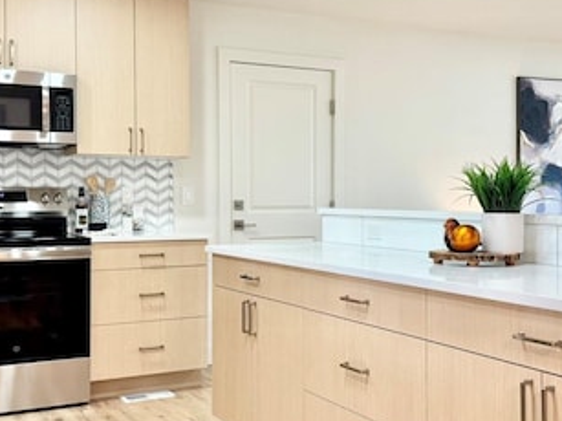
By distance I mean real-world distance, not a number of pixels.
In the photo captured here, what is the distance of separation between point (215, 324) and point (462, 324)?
5.62 feet

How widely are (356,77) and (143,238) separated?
83.6 inches

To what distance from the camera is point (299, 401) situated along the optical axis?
2.83 m

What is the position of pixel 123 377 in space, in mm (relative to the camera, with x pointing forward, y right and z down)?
(4348, -865, 924)

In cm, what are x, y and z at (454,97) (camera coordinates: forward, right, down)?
(603, 136, -88)

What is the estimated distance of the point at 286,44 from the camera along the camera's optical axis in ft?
17.4

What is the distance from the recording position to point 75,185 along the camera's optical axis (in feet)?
15.2

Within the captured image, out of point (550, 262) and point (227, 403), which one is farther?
point (227, 403)

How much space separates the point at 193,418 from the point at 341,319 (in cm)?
162

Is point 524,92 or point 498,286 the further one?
point 524,92

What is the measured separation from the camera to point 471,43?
20.0ft

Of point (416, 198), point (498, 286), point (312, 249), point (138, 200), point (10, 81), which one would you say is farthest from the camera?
point (416, 198)

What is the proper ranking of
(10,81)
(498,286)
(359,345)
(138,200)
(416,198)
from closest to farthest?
1. (498,286)
2. (359,345)
3. (10,81)
4. (138,200)
5. (416,198)

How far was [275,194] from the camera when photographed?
526 centimetres

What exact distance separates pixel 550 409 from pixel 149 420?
2.56 metres

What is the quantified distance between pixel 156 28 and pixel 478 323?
3.20 metres

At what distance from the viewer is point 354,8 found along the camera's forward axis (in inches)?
205

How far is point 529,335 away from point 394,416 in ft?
2.14

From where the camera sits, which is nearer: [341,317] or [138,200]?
[341,317]

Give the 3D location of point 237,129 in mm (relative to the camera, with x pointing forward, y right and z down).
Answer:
(5124, -284, -536)

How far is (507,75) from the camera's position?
6.29m

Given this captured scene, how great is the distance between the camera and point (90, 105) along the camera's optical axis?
439cm

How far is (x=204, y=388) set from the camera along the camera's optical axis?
4.51 m
